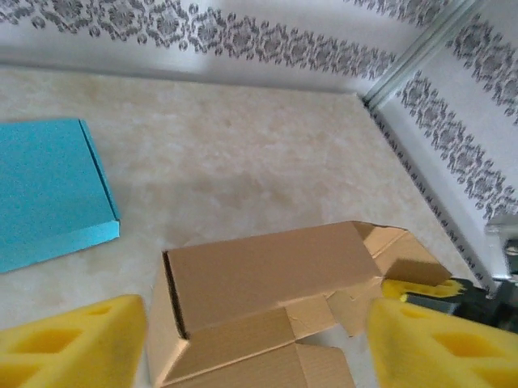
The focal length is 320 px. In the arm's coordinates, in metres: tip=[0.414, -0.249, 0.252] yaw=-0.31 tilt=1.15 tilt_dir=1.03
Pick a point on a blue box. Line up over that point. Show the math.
Blue box: pixel (48, 190)
Spot straight below the gripper: (128, 386)
Error right in the image ~ -0.110 m
Error up in the image ~ 0.147 m
Image right, in the arm's axes = (cos(yaw), sin(yaw)) = (cos(-0.31), sin(-0.31)) = (0.952, -0.305)
Image up, in the arm's axes = (-sin(yaw), cos(yaw)) = (0.305, 0.952)
Move = error right * image right + error up * image up = -0.110 * (0.952, -0.305) + 0.147 * (0.305, 0.952) = (-0.060, 0.173) m
New position = tip + move = (0.414, -0.249) + (-0.060, 0.173) = (0.354, -0.076) m
Distance to move = sqrt((-0.060)**2 + 0.173**2) = 0.183 m
Already lined up (within 0.02 m)? 0.183 >= 0.02, so no
